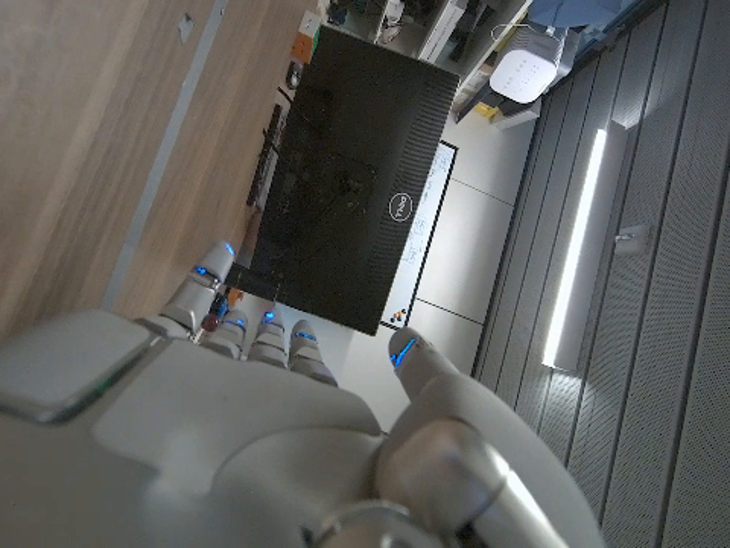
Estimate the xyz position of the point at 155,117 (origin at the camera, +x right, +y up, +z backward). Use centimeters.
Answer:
(-13.4, 9.2, -20.6)

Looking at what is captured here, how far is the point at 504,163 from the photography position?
2352 mm

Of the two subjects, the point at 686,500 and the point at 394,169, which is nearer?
the point at 394,169

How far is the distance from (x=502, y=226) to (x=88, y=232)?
2.466 m

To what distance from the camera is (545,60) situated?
167.4cm

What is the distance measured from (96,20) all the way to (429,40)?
212.9 centimetres

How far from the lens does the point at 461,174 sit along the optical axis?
2.290m

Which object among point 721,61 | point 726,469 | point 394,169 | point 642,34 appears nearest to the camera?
point 394,169

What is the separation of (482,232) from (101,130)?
2381mm

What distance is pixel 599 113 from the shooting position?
1.964m

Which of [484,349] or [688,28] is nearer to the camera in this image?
[688,28]

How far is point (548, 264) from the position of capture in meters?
2.025

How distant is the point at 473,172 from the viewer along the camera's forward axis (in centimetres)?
230.8

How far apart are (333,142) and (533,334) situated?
168.8cm

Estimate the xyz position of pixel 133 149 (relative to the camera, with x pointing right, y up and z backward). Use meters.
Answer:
(-0.139, 0.069, -0.192)

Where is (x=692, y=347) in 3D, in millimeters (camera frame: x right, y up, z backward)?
(1161, -245, -1305)

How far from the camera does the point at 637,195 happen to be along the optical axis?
1654mm

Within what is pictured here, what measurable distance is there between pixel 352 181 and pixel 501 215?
1.826 m

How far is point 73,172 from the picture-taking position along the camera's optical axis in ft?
0.492

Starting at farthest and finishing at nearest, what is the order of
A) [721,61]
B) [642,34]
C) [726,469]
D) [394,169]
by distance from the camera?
[642,34], [721,61], [726,469], [394,169]

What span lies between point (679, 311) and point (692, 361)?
0.179 metres

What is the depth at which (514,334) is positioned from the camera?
2.127 meters
